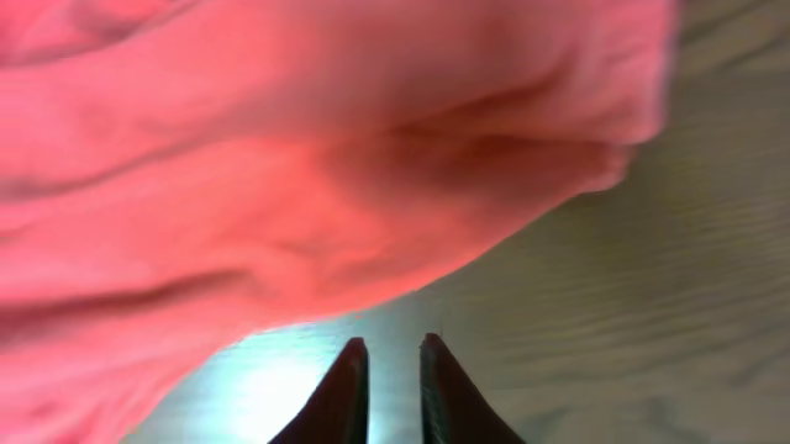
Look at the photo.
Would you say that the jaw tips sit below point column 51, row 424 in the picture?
no
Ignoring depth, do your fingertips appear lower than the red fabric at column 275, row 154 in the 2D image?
yes
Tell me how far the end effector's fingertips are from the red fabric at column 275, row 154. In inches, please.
roughly 6 in
